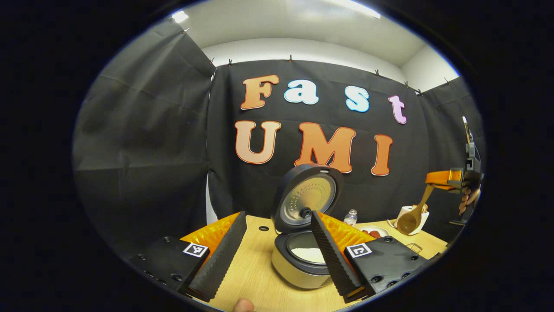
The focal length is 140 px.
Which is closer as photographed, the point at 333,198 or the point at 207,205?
the point at 333,198

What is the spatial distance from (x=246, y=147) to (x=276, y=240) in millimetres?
695

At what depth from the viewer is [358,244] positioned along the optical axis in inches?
2.73

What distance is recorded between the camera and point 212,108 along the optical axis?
3.057 feet

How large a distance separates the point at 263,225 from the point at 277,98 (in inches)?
35.56

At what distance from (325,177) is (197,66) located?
116.6 centimetres

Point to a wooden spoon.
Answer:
(410,221)

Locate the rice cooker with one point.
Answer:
(298, 271)

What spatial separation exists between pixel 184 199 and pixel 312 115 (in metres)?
1.01

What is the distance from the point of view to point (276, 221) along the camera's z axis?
34.6 cm

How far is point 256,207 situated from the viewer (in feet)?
3.03

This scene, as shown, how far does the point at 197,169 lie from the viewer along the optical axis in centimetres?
83.3

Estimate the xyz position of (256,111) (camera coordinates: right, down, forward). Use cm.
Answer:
(-13.4, -36.2, 87.5)

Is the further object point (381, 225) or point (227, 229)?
point (381, 225)

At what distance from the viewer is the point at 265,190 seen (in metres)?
0.89

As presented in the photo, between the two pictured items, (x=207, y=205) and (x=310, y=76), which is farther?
(x=207, y=205)

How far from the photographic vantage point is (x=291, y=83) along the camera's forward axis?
843 mm

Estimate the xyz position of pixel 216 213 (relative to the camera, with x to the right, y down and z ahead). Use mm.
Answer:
(-496, 513, 975)

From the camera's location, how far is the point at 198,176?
2.778ft
